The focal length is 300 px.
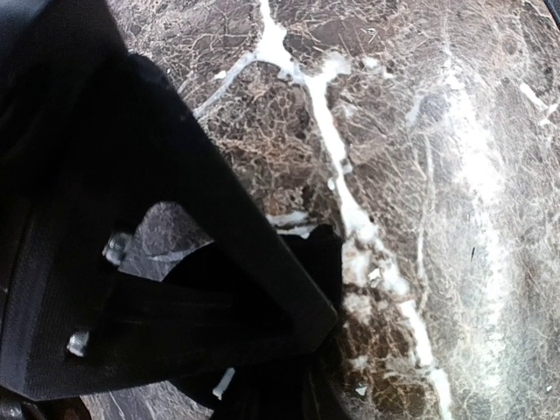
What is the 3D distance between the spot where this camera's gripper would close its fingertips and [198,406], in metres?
0.054

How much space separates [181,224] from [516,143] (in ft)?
0.407

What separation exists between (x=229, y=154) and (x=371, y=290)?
2.67 inches

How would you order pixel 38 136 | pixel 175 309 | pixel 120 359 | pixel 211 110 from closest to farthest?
pixel 38 136 → pixel 120 359 → pixel 175 309 → pixel 211 110

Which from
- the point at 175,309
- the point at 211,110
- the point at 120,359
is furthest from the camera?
the point at 211,110

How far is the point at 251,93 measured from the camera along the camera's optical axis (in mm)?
105

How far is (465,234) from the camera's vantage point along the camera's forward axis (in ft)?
0.254

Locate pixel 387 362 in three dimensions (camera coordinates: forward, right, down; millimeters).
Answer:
(85, 37, 50)

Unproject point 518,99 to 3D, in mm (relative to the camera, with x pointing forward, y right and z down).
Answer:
(69, 79, -36)

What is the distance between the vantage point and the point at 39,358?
0.120ft

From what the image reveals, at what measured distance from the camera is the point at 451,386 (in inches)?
2.99

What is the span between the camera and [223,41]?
4.36 inches

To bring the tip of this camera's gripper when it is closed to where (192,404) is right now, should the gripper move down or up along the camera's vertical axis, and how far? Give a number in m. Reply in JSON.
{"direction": "down", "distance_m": 0.034}

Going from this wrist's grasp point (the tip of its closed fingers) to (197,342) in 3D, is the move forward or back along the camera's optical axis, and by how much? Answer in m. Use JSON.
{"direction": "back", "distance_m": 0.031}

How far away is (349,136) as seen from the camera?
92 millimetres

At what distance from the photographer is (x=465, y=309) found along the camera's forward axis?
0.250 feet

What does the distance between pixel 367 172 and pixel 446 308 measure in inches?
1.95

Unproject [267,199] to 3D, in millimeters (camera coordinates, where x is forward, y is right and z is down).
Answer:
(102, -2, -4)

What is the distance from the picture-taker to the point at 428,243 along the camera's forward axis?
82 millimetres

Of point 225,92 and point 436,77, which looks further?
point 225,92

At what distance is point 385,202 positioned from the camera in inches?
3.43

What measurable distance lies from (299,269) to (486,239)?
60mm

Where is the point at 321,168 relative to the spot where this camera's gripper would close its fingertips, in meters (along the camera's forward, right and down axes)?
(0.003, 0.013, -0.068)

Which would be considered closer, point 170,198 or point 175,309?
point 170,198

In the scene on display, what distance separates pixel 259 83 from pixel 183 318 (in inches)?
3.29

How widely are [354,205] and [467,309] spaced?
0.050 m
